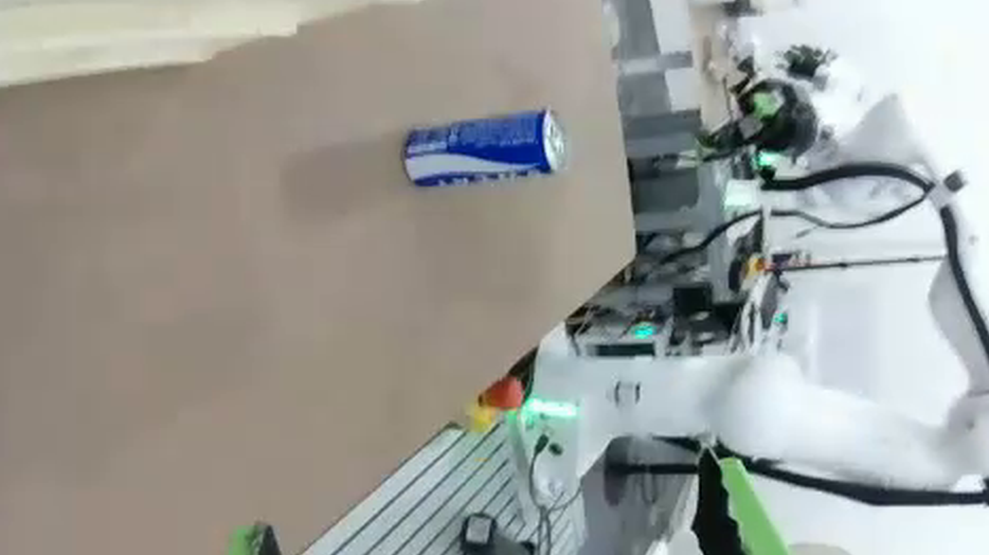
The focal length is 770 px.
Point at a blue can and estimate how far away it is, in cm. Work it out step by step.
Position in the image: (517, 145)
Edge pixels: (406, 159), (564, 139)
Apparent size = sqrt((564 - 406)^2 + (159 - 139)^2) = 159 px
Actual size: about 13.3 cm
Depth = focal length * actual size / apparent size = 770 * 13.3 / 159 = 64.4 cm
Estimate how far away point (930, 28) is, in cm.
354.8
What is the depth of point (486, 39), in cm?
76.5
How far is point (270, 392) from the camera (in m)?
0.498
